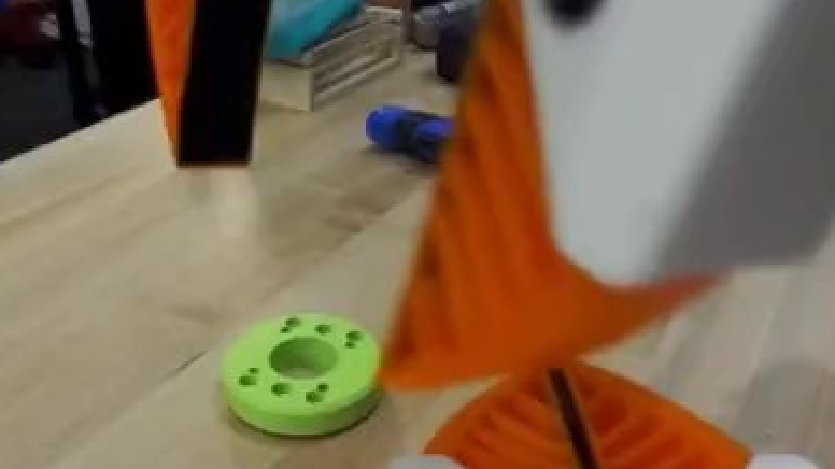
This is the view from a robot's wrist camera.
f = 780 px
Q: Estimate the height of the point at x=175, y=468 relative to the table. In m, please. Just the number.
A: 0.00
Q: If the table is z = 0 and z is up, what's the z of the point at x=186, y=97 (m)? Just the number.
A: 0.22
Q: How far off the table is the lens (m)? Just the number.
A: 0.29
